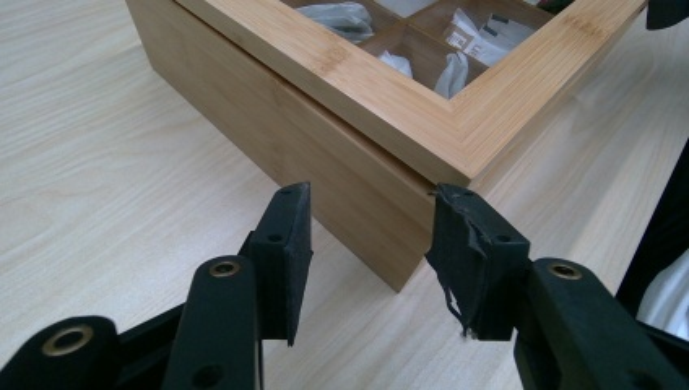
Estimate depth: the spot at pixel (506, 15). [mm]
Estimated at 197 mm.
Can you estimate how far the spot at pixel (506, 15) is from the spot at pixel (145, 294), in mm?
Around 238 mm, point to point.
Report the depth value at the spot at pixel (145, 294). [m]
The camera is 0.163 m from the spot at pixel (145, 294).
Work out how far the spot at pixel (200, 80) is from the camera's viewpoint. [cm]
Somewhere near 19.8 cm.
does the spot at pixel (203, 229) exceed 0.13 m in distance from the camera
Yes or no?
Yes
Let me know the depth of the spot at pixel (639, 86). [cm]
The spot at pixel (639, 86) sits about 29.4 cm away.
